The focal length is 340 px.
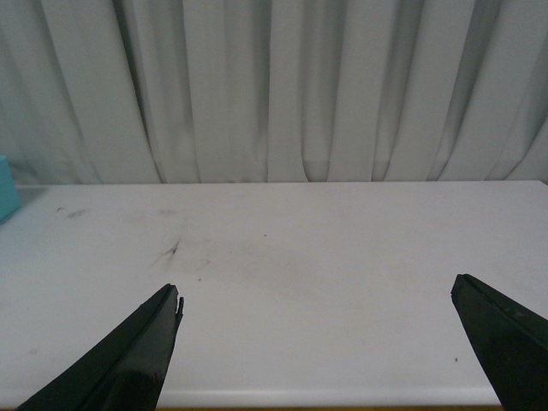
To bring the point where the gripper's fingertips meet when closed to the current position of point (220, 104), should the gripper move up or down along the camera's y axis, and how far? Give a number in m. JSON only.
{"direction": "up", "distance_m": 0.203}

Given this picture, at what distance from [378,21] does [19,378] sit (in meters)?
0.651

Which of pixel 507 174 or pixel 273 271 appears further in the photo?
pixel 507 174

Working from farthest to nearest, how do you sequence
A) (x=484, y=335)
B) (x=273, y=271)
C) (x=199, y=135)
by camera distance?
(x=199, y=135)
(x=273, y=271)
(x=484, y=335)

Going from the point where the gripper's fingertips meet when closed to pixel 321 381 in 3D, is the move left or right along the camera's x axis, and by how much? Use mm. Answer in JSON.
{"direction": "right", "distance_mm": 40}

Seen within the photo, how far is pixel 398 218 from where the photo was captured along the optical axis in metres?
0.609

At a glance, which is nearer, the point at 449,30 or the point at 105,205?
the point at 449,30

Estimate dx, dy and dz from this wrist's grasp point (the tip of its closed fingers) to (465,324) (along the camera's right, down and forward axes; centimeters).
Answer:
(4.4, 0.9, -0.9)

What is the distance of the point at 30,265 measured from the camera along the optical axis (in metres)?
0.506

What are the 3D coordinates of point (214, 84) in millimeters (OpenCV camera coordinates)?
(-99, -208, 564)

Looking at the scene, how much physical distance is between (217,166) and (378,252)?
0.329 metres

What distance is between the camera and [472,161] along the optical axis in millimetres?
655

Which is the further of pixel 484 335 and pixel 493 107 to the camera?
pixel 493 107

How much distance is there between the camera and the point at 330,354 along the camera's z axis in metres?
0.368

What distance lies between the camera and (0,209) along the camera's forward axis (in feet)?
1.916

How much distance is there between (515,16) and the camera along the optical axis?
1.683 feet

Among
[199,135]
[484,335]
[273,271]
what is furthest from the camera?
[199,135]

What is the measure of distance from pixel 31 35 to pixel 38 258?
34.5 cm

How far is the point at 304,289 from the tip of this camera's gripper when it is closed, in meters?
0.364

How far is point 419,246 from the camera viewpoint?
53.5cm

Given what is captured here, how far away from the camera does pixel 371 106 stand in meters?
0.592

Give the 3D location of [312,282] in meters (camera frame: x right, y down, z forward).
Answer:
(0.052, 0.099, 0.466)

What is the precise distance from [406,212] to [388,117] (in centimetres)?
17.7

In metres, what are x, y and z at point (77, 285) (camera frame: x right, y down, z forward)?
(-0.272, 0.105, 0.468)

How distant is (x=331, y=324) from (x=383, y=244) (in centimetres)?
19.0

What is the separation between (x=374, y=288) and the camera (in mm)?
454

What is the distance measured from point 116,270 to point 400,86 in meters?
0.549
